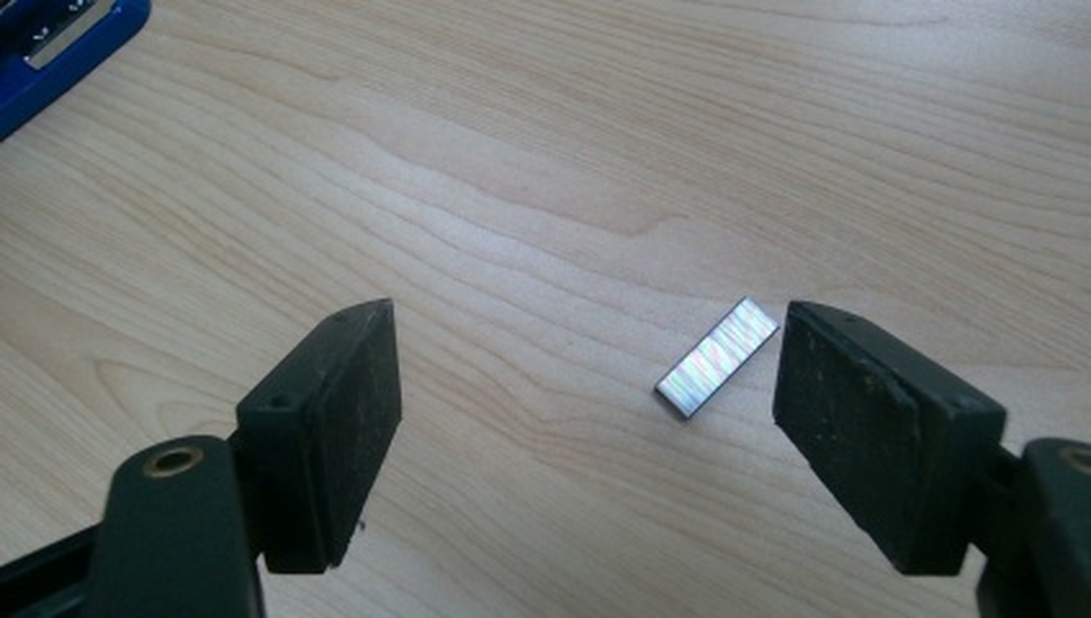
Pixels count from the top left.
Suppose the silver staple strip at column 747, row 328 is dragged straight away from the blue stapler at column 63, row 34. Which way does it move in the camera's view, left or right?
Right.
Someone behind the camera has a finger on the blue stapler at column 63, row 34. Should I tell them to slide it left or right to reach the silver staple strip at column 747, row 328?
Right.
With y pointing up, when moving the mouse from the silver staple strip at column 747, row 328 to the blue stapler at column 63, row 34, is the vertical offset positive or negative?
Positive.
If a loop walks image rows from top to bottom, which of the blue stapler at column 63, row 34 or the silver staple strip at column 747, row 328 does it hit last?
The silver staple strip.
